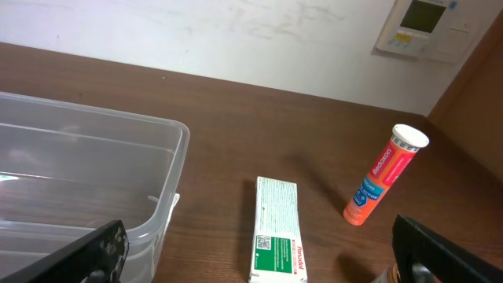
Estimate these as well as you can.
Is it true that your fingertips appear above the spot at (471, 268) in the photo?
yes
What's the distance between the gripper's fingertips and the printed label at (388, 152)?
22.3 cm
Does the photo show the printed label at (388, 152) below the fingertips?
no
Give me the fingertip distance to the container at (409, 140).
21.8 cm
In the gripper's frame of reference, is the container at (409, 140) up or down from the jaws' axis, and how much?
down: 3.0 cm
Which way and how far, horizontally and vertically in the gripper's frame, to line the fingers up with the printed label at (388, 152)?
right: 14.4 cm and down: 5.0 cm
